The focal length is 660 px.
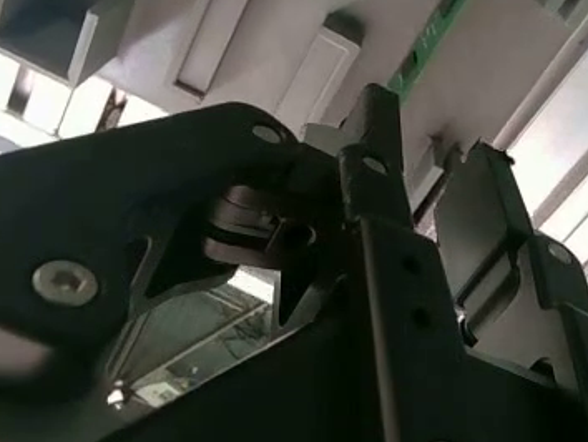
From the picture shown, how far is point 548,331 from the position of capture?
99mm

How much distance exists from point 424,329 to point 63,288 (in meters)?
0.042

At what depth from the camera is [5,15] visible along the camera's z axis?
0.828 ft

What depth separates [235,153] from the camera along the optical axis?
4.19 inches

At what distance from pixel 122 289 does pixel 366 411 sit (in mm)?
30

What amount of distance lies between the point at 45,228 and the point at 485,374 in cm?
5.8

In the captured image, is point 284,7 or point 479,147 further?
point 284,7

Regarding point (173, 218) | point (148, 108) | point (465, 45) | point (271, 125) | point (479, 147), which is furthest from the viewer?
point (148, 108)

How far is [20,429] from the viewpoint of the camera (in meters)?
0.070

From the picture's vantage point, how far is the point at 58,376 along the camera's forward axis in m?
0.072

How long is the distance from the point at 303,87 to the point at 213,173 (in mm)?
179

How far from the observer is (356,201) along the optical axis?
4.13 inches

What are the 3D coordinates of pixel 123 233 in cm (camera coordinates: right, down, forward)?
(-2.1, 0.1, 8.5)

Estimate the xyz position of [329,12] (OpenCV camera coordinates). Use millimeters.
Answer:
(14, -84, 261)

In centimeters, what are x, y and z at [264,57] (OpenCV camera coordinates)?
(-1.2, -6.8, 27.6)

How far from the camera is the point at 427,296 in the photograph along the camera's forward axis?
0.087m

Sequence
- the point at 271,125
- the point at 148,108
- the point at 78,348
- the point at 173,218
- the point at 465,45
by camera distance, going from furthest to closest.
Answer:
the point at 148,108 > the point at 465,45 > the point at 271,125 > the point at 173,218 > the point at 78,348

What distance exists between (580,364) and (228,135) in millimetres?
65

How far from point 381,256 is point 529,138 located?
0.726ft

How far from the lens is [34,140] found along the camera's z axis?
13.02 inches

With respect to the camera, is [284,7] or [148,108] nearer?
[284,7]

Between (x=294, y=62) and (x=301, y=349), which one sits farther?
(x=294, y=62)

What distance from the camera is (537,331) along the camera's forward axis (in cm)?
10.3
